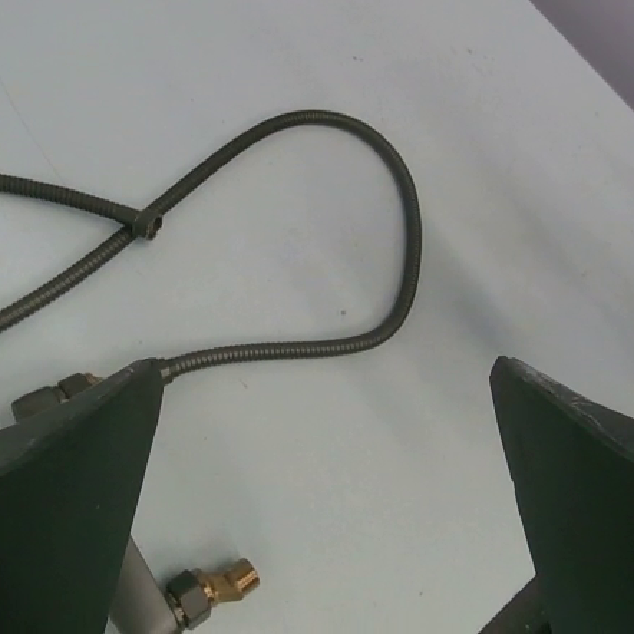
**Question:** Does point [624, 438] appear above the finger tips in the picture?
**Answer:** No.

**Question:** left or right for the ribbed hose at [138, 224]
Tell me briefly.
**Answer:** Left.

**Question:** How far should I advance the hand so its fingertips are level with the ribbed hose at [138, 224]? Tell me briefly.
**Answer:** Roughly 23.5 cm.

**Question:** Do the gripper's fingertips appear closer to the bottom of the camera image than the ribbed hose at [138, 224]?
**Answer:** Yes.

